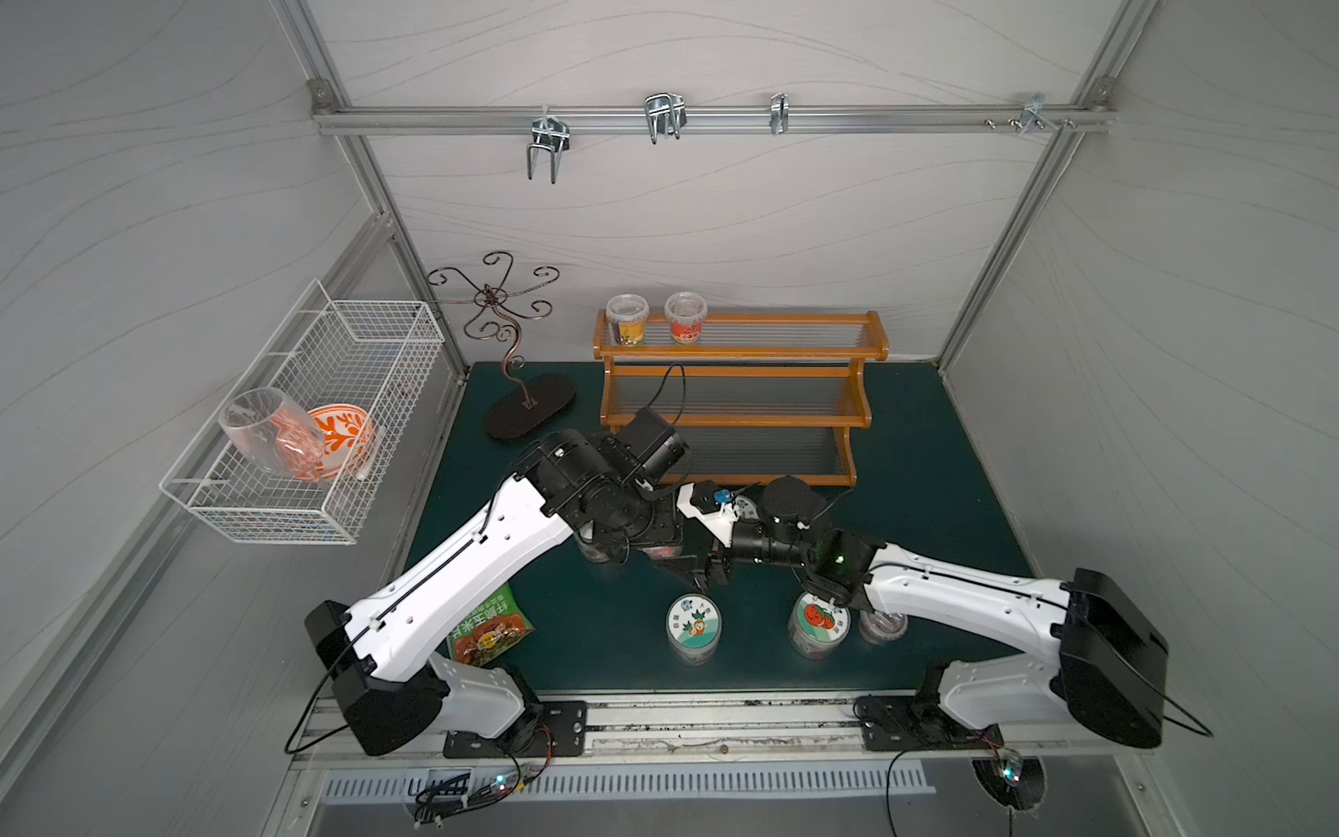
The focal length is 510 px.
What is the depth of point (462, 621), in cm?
43.0
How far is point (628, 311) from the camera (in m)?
0.825
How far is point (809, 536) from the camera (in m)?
0.576
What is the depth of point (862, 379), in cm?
97.2
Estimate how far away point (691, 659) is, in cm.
78.7
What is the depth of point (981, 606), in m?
0.493
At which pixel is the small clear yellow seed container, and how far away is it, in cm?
(627, 313), 82.4 cm
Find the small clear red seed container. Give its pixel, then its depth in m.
(686, 311), 0.835 m
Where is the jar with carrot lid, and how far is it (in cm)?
(694, 620), 77.4 cm
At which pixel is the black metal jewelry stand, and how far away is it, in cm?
(510, 418), 113.0 cm
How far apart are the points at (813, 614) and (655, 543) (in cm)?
33.3
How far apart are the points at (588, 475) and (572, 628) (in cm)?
50.5
